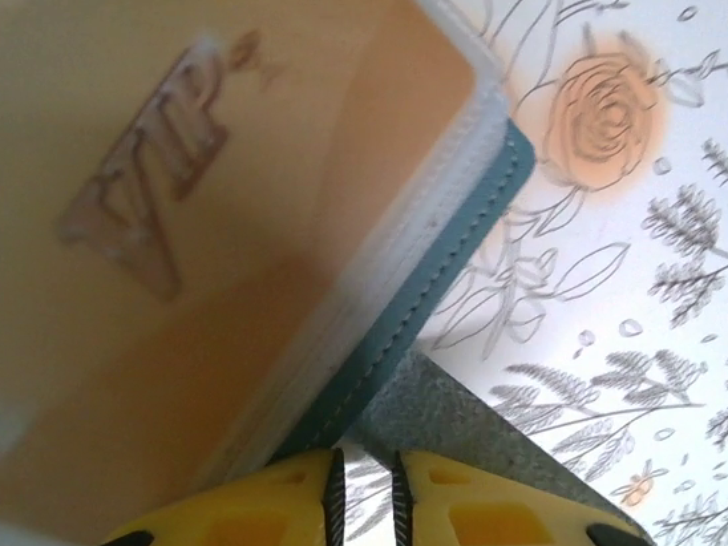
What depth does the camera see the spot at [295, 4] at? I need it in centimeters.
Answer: 7.4 cm
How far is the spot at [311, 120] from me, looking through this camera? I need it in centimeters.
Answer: 7.6 cm
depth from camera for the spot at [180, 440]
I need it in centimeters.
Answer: 8.1 cm
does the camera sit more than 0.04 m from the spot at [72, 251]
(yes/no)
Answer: Yes
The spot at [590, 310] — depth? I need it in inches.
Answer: 4.5 in
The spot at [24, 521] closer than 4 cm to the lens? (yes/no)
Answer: No
